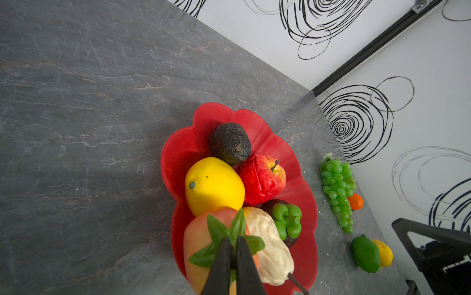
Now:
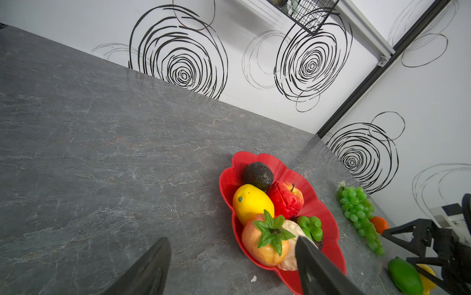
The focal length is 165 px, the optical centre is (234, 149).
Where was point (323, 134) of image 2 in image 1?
[319, 92]
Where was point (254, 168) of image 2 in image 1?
[224, 133]
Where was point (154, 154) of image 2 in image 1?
[57, 88]
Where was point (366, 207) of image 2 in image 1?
[348, 185]
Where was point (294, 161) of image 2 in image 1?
[282, 122]
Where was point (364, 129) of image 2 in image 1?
[366, 93]
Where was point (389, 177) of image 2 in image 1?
[375, 150]
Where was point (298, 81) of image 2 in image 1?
[310, 11]
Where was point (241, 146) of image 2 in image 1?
[217, 93]
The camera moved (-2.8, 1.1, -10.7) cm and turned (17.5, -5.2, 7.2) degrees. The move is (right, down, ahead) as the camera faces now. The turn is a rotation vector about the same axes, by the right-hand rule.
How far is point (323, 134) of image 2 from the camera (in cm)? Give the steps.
Match in image 1: (319, 92)
Lens distortion: small
With the camera's turn undone = (319, 92) rotated by (-17.5, 5.2, -7.2) degrees = (328, 132)
Parallax in x = 328 - 323 = 5 px, too small to triangulate
Depth ≈ 91.4 cm
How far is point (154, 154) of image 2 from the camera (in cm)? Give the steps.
Match in image 1: (57, 88)
Lens distortion: small
With the camera's turn undone = (57, 88) rotated by (-17.5, 5.2, -7.2) degrees = (90, 162)
Parallax in x = 90 - 154 = -64 px
Pixels from centre = 90 - 234 = -144 px
Depth = (focal length · move right - pixels from centre · move ahead) / parallax = (165 · (-2.8) - (-144) · (-10.7)) / (-64) = (-462 - 1540.8) / (-64) = -2002.8 / (-64) = 31.3 cm
